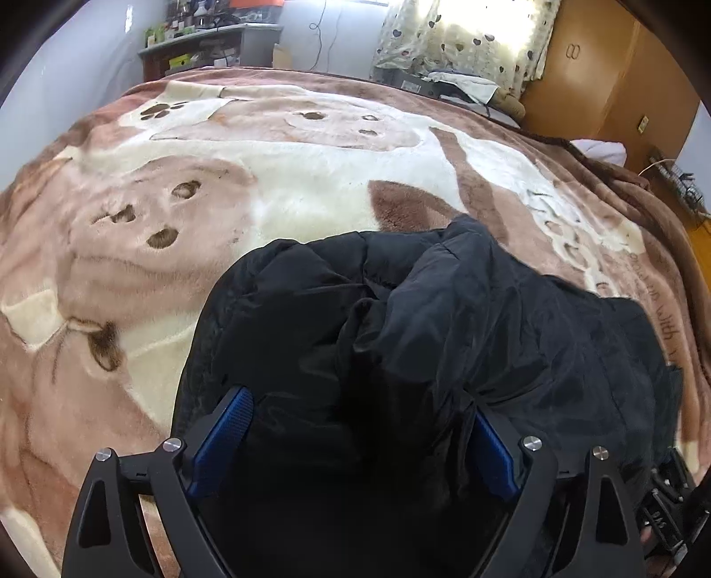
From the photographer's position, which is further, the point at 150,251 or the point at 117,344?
the point at 150,251

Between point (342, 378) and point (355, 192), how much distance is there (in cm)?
22.0

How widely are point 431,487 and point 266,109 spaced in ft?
1.94

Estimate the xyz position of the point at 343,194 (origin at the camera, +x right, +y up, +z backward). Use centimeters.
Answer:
(-1.0, 12.0, -26.6)

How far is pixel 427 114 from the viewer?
541mm

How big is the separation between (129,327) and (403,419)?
0.20 m

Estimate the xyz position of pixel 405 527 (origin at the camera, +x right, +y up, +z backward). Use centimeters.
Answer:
(2.4, -9.7, -9.3)

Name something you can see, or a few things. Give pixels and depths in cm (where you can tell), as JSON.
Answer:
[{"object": "cluttered shelf", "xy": [209, 42]}, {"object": "plush blanket", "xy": [288, 177], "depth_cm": 27.2}]

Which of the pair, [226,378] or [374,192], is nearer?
[226,378]

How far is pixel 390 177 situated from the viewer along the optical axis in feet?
1.00

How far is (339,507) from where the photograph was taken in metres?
0.10

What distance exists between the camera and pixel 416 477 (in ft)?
0.34

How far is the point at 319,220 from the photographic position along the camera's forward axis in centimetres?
23.8

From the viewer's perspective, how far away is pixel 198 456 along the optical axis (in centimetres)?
6.3

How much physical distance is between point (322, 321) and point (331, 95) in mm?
649

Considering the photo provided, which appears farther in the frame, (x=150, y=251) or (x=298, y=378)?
(x=150, y=251)

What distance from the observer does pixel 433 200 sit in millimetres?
291

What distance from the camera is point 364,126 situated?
1.339 ft
